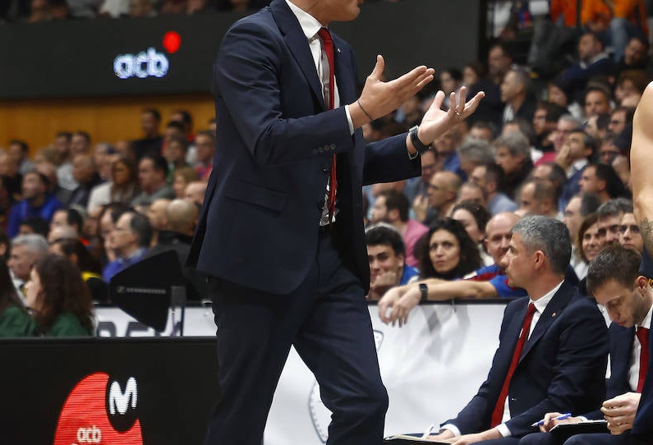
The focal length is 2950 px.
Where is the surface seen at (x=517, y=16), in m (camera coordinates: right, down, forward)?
(1.86, -2.01, 28.88)

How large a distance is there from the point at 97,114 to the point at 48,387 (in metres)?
24.4

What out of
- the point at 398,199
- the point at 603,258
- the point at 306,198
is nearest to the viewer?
the point at 306,198

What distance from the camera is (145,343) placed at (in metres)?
12.0

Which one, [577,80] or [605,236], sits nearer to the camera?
[605,236]

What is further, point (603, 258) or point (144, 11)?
point (144, 11)

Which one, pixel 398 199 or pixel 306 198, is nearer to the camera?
pixel 306 198

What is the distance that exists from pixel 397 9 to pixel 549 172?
35.9 feet

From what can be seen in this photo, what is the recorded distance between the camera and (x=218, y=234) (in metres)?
8.52

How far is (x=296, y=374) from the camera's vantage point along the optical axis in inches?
601

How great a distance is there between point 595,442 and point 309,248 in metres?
3.14

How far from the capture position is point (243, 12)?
1292 inches

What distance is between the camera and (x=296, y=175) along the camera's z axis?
337 inches

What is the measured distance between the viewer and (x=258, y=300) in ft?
28.1

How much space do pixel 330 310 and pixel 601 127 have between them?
1461cm

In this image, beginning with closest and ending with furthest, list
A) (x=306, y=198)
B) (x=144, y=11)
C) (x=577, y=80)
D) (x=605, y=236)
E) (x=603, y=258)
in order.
(x=306, y=198) → (x=603, y=258) → (x=605, y=236) → (x=577, y=80) → (x=144, y=11)

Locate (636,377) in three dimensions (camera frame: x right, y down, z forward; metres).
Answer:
(1.26, 0.63, 11.95)

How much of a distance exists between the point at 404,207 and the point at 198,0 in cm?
1422

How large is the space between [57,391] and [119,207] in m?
11.1

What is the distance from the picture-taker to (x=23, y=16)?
36974 mm

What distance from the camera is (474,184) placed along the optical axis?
21254mm

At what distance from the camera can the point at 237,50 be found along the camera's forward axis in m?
8.49

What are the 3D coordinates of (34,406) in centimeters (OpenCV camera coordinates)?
(-125, 79, 1272)
